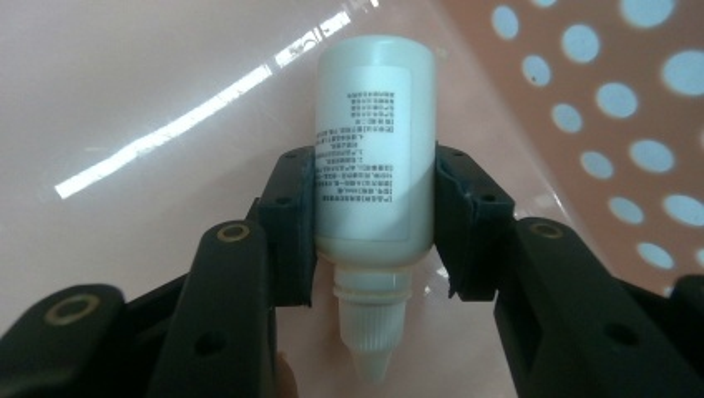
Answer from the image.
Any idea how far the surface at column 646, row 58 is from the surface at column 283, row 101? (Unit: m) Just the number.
0.089
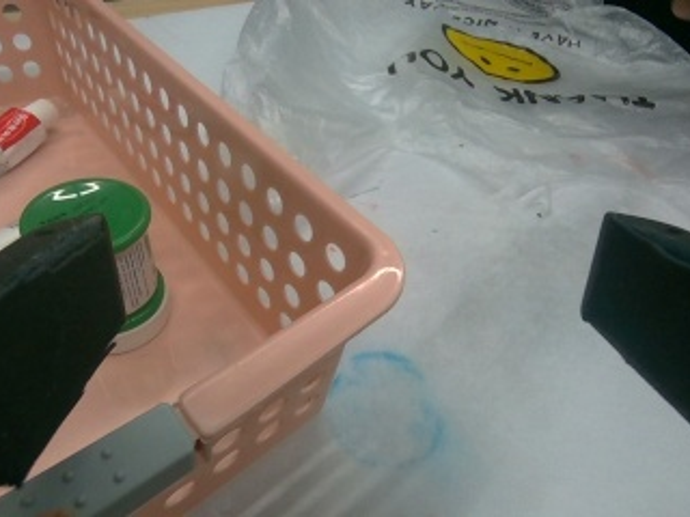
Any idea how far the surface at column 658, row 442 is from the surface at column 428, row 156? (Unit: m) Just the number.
0.197
